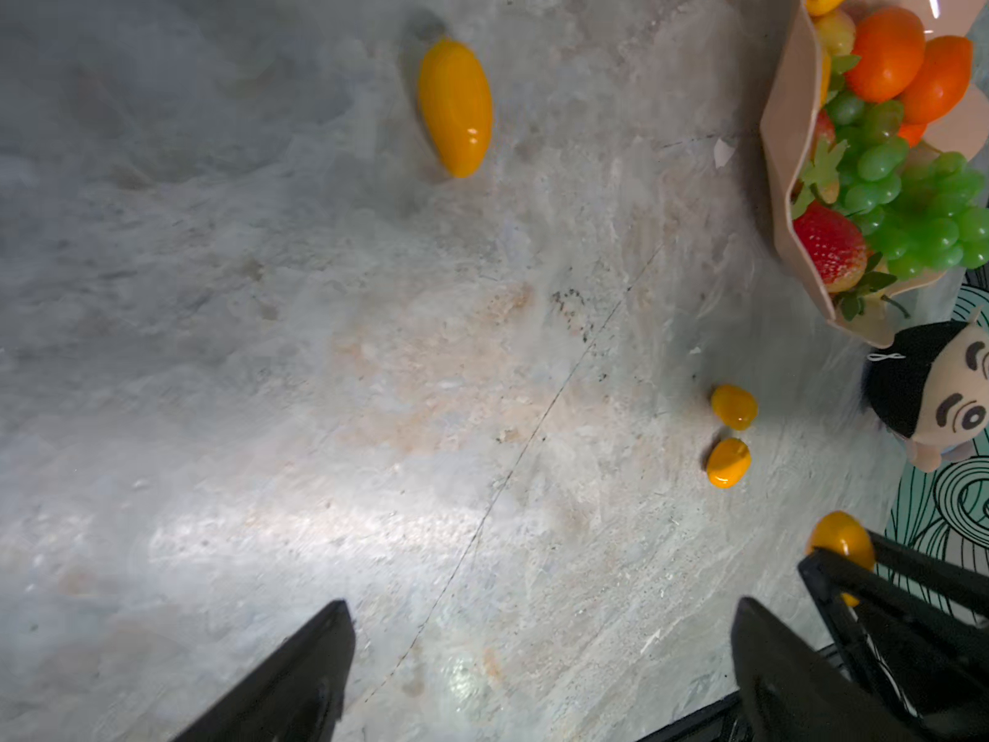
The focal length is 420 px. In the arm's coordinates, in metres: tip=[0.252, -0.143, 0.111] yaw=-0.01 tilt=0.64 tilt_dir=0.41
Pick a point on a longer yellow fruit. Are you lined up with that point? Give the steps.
Longer yellow fruit: at (451, 86)
Going straight down, the gripper lands at: (408, 458)
Gap right in the image ≈ 0.017 m
Gap up in the image ≈ 0.129 m
Image right, in the arm's axes = (cos(yaw), sin(yaw)) = (cos(-0.01), sin(-0.01)) = (1.000, -0.010)
Image up, in the arm's axes = (-sin(yaw), cos(yaw)) = (0.010, 1.000)
Move = gap right × image right + gap up × image up = 0.017 × (1.000, -0.010) + 0.129 × (0.010, 1.000) = (0.018, 0.129) m
New position = tip + move = (0.252, -0.143) + (0.018, 0.129) = (0.270, -0.014) m
Distance to move = √(0.018² + 0.129²) = 0.130 m
Lined up (within 0.02 m)? 0.130 ≥ 0.02, so no
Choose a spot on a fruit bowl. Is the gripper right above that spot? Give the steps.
Fruit bowl: at (958, 132)
Going straight down, the gripper lands at: (408, 458)
Gap right in the image ≈ 0.390 m
Gap up in the image ≈ 0.166 m
Image right, in the arm's axes = (cos(yaw), sin(yaw)) = (cos(-0.01), sin(-0.01)) = (1.000, -0.010)
Image up, in the arm's axes = (-sin(yaw), cos(yaw)) = (0.010, 1.000)
Move = gap right × image right + gap up × image up = 0.390 × (1.000, -0.010) + 0.166 × (0.010, 1.000) = (0.392, 0.162) m
New position = tip + move = (0.252, -0.143) + (0.392, 0.162) = (0.644, 0.019) m
Distance to move = √(0.392² + 0.162²) = 0.424 m
Lined up (within 0.02 m)? 0.424 ≥ 0.02, so no
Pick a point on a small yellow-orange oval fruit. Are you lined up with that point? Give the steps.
Small yellow-orange oval fruit: at (727, 465)
Going straight down, the gripper lands at: (408, 458)
Gap right in the image ≈ 0.212 m
Gap up in the image ≈ -0.049 m
Image right, in the arm's axes = (cos(yaw), sin(yaw)) = (cos(-0.01), sin(-0.01)) = (1.000, -0.010)
Image up, in the arm's axes = (-sin(yaw), cos(yaw)) = (0.010, 1.000)
Move = gap right × image right + gap up × image up = 0.212 × (1.000, -0.010) + (-0.049) × (0.010, 1.000) = (0.212, -0.051) m
New position = tip + move = (0.252, -0.143) + (0.212, -0.051) = (0.464, -0.194) m
Distance to move = √(0.212² + (-0.051)²) = 0.218 m
Lined up (within 0.02 m)? 0.218 ≥ 0.02, so no
